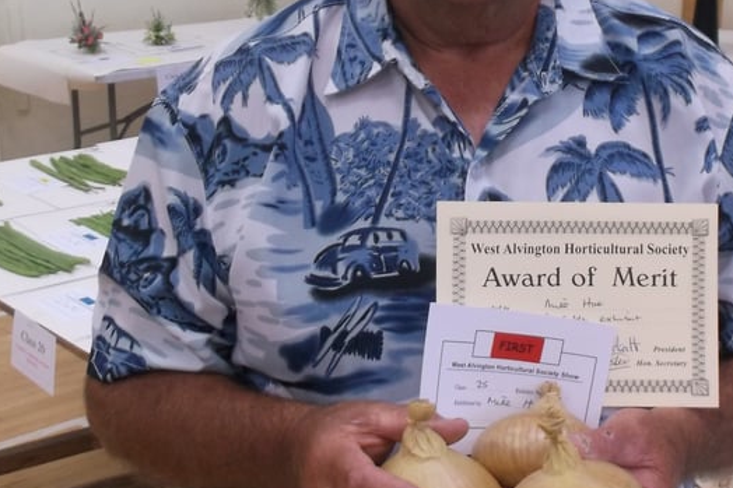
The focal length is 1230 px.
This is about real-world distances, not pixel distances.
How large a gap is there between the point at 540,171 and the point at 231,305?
0.98ft

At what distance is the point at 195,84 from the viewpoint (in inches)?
43.1

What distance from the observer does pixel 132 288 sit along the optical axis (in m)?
1.08

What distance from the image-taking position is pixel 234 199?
1060 mm

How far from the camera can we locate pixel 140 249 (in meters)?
1.08

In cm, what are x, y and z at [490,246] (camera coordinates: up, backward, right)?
(0, -102, 10)

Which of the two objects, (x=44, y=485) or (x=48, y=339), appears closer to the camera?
(x=48, y=339)

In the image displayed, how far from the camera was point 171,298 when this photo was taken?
1.08 meters

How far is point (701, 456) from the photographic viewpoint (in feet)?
3.50

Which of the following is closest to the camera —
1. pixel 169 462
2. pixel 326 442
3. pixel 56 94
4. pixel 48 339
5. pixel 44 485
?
pixel 326 442

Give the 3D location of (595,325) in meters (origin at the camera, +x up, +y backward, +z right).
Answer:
(-0.07, -1.00, 0.19)

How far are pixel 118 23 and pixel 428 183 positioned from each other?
5020 mm

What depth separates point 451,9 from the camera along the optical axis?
1.06 metres

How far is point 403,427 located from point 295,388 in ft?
0.66

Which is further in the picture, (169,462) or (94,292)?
(94,292)

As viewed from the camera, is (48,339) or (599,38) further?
(48,339)

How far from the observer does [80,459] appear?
11.3 ft

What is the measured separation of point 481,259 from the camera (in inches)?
40.2

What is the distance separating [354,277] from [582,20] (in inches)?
12.8

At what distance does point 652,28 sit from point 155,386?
1.82 ft

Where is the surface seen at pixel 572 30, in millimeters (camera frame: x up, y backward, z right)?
(196, -1113, 189)

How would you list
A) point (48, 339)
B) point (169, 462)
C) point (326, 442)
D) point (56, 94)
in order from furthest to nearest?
1. point (56, 94)
2. point (48, 339)
3. point (169, 462)
4. point (326, 442)

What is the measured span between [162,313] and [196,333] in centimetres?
4
